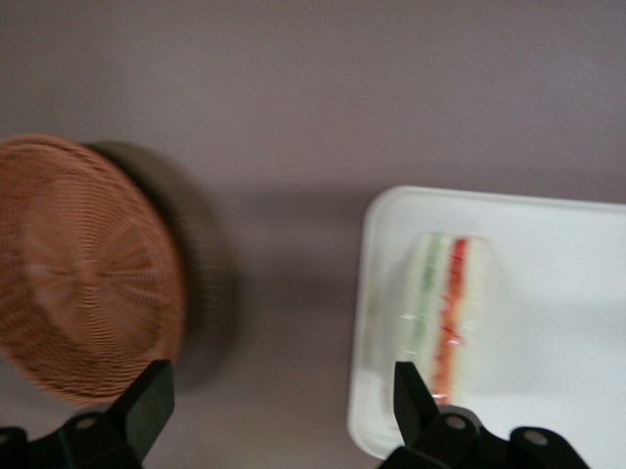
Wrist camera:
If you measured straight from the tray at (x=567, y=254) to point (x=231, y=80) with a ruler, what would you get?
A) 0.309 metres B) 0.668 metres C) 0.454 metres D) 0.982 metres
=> A) 0.309 metres
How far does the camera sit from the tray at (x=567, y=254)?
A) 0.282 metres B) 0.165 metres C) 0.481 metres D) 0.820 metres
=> A) 0.282 metres
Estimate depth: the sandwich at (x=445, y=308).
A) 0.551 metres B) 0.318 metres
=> B) 0.318 metres
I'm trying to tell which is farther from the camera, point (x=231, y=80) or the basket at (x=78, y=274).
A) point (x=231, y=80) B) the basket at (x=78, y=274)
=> B) the basket at (x=78, y=274)
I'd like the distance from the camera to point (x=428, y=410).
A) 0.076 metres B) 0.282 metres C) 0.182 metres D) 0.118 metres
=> D) 0.118 metres
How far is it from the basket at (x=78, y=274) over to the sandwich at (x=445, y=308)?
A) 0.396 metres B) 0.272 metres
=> A) 0.396 metres
